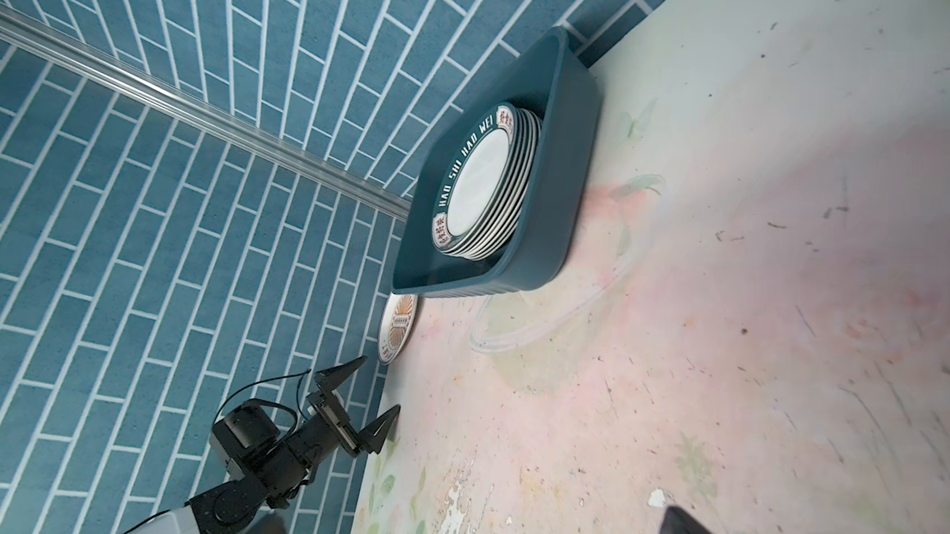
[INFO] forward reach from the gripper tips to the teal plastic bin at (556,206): 11.3 in
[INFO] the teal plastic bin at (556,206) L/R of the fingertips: right
